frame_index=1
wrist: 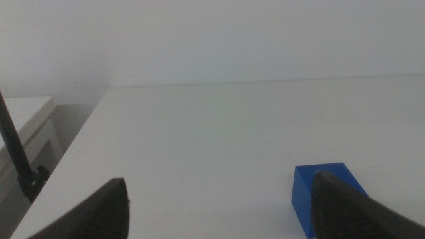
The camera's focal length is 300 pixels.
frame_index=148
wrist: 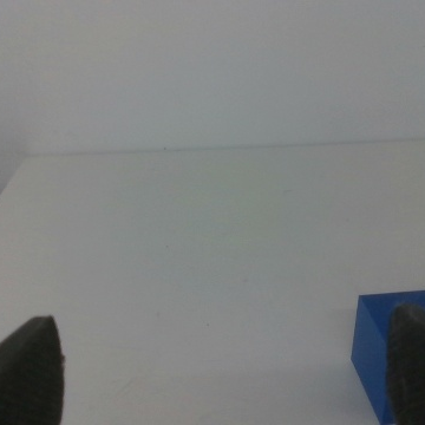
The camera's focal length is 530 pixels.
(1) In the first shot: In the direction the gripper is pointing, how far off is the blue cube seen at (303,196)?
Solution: 0.151 meters.
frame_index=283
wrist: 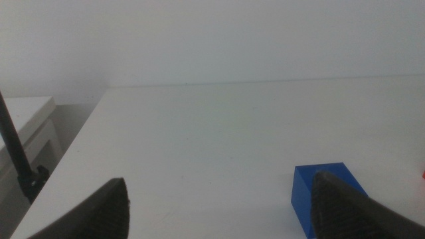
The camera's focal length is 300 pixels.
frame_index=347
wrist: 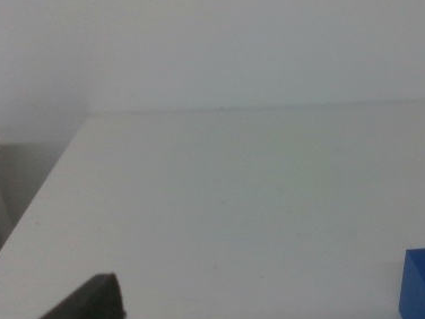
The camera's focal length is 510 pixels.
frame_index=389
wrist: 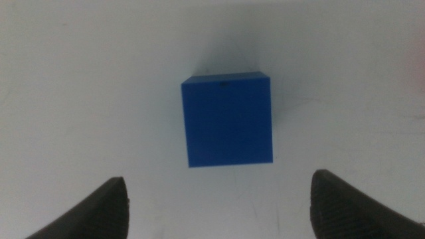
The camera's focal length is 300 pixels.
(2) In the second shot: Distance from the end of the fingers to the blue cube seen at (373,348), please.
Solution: 0.201 meters.
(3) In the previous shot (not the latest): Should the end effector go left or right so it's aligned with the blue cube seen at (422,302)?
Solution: Right.
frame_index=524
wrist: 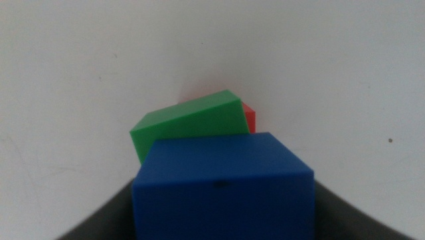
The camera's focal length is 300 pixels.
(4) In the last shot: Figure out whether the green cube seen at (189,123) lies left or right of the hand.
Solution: Left.
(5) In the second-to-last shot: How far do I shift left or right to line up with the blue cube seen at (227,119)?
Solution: Right by 0.005 meters.
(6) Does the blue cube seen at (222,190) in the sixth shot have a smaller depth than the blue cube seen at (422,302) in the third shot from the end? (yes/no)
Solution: Yes.
